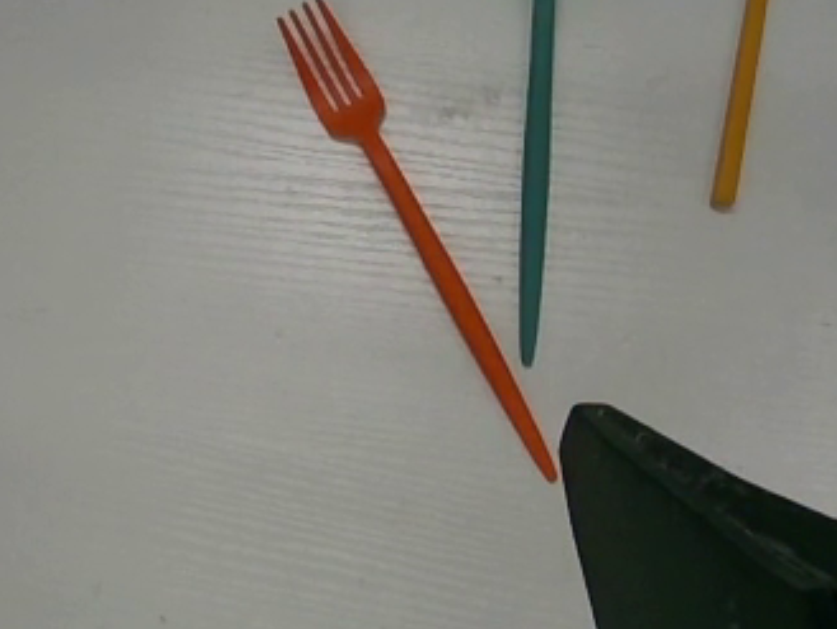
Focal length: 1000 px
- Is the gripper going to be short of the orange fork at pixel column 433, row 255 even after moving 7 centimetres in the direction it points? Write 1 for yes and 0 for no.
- 1
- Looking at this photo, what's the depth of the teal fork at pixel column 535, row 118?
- 32.9 centimetres
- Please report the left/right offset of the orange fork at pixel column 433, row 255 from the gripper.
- 4.6 centimetres to the right
